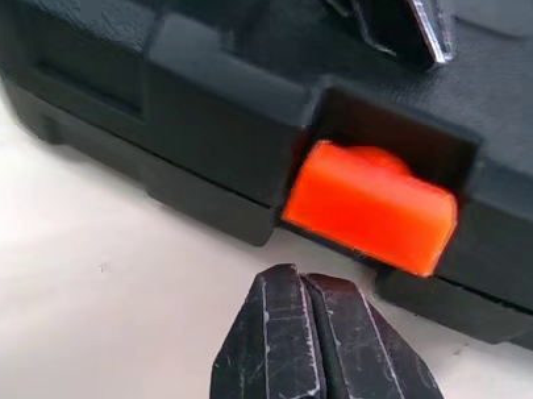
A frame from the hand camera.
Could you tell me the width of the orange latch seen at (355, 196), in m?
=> Roughly 0.031 m.
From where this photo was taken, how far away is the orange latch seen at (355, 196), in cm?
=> 10.1 cm or so.
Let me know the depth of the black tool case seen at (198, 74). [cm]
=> Roughly 11.3 cm from the viewpoint.
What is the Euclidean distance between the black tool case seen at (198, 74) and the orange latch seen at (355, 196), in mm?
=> The distance is about 45 mm.
